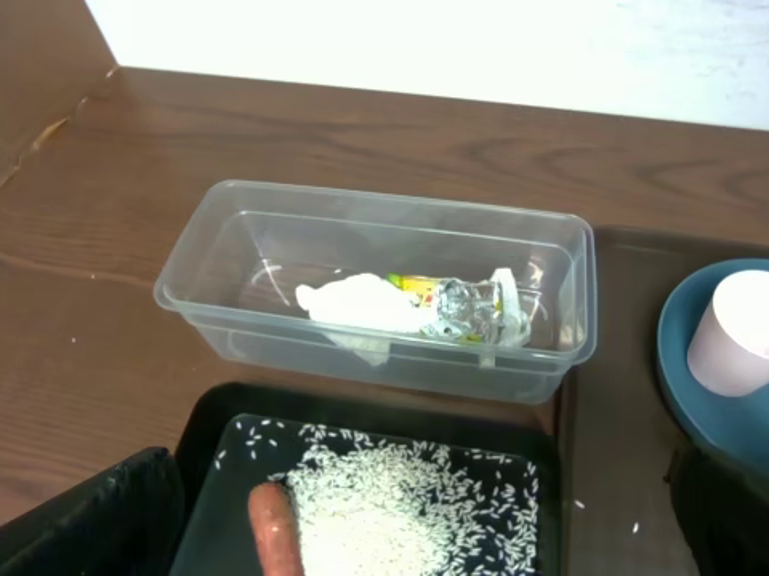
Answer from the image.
> Would the pink cup need to be nudged right or left to be horizontally centred in the image?
left
> Quick one: left or right to line the gripper up with the black tray seen at <220, 479>?
left
> Where is the black tray seen at <220, 479> relative to the brown serving tray seen at <622, 437> in the image, left or right?
left
